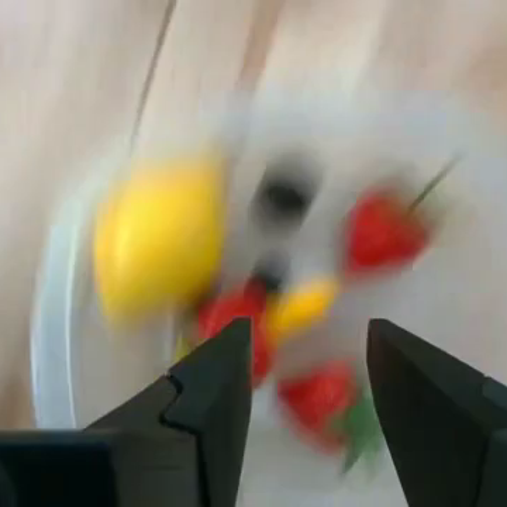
how far do my fingers have to go to hit the yellow lemon, each way
Answer: left: 4.0 cm, up: 1.6 cm, forward: 2.3 cm
Needed: the hand-frame displacement taking the fingertips to the dark berry.
Answer: left: 0.4 cm, up: 2.0 cm, forward: 7.3 cm
